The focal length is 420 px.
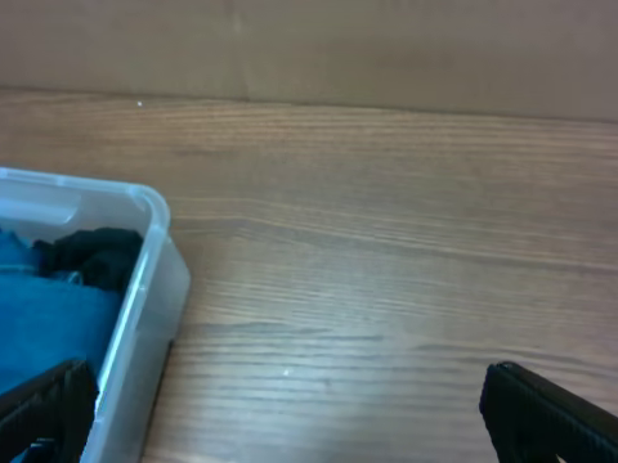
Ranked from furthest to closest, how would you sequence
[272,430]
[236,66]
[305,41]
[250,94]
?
[250,94] → [236,66] → [305,41] → [272,430]

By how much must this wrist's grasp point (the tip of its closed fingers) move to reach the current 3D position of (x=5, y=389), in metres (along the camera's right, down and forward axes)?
(-0.191, 0.067, 0.163)

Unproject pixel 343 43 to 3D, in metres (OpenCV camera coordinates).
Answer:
(0.033, -0.187, 0.415)

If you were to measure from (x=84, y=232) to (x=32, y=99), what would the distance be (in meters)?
0.296

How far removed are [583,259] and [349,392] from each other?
25.8 centimetres

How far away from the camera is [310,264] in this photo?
0.415m

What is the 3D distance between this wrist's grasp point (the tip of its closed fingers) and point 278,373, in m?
0.297

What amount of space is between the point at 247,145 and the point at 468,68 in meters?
0.244

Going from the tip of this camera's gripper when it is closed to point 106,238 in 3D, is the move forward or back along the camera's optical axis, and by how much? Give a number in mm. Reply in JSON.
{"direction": "forward", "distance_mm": 237}

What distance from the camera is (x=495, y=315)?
0.392m

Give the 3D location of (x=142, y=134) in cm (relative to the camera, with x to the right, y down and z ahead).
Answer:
(-19.7, -11.5, 48.2)

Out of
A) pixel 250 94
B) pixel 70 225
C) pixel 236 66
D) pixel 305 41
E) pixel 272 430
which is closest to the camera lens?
pixel 70 225

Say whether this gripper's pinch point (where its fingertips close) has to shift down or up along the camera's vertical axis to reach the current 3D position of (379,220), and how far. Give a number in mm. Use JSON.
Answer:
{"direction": "up", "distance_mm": 46}

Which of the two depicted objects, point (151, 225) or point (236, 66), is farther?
point (236, 66)

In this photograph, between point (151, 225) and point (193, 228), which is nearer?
point (151, 225)

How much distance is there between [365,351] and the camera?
0.382 m

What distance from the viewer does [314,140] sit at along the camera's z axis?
47.1 cm

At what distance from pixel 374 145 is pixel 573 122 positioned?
22.1 centimetres

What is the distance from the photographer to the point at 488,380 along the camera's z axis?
3.82 inches

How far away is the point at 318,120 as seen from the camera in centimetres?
48.1

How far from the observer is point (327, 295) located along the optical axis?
0.403m

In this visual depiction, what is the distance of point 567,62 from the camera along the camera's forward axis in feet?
1.354

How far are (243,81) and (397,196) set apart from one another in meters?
0.215

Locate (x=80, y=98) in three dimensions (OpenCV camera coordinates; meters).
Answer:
(-0.287, -0.167, 0.506)

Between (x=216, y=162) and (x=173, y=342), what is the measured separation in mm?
199

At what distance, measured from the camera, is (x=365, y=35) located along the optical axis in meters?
0.405

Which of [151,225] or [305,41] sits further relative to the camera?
[305,41]
